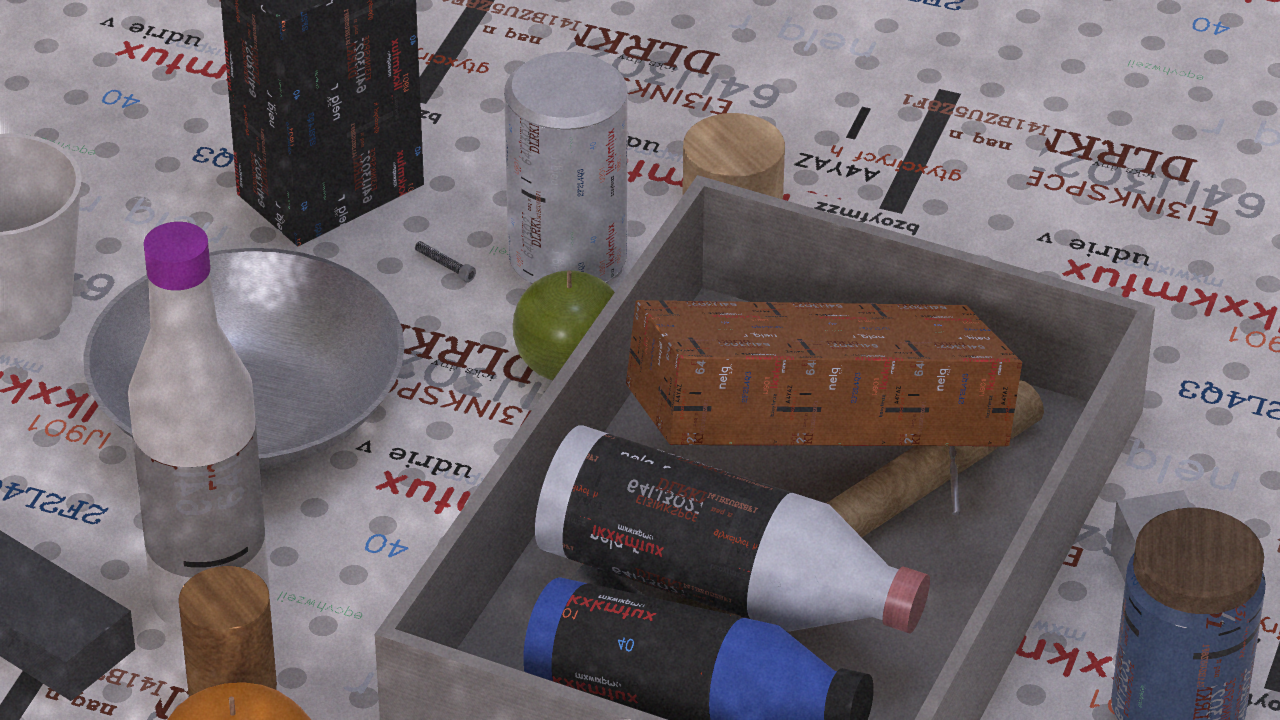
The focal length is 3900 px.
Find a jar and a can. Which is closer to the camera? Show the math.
Jar: pixel (1189, 619), depth ≈ 182.8 cm
Can: pixel (566, 166), depth ≈ 208.2 cm
Compare the depths: 182.8 < 208.2
Answer: jar
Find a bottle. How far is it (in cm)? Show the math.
Location: (192, 428)
Endpoints: (132, 431), (254, 417)
Apparent size = √((254 - 132)² + (431 - 417)²) = 123 px
Real size ≈ 5.8 cm
Distance = focal length × real size / apparent size = 3900 × 5.8 / 123 = 183.9 cm
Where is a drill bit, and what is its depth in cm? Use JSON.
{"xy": [954, 482], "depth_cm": 199.6}
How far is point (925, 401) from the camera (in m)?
1.96
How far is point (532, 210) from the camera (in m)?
2.11
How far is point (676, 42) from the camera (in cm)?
231.7
